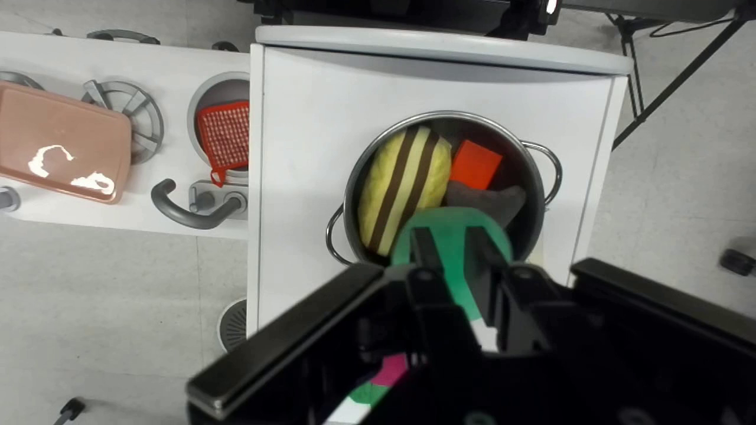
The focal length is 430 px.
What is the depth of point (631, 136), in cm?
109.5
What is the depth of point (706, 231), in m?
1.15
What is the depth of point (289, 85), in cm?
30.1
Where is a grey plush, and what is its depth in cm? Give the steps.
Location: (487, 200)
Edge pixels: (449, 182), (519, 210)
Span in pixels = sqrt((519 - 449)^2 + (210 - 182)^2) = 75 px
Physical span ≈ 4.7 cm
Distance = focal length * physical span / span in pixels = 430 * 4.7 / 75 = 26.9 cm
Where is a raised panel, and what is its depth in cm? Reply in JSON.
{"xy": [443, 50], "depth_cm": 24.4}
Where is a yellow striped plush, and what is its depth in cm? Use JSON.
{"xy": [407, 188], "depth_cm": 26.8}
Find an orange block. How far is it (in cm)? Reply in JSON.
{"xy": [475, 166], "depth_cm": 29.1}
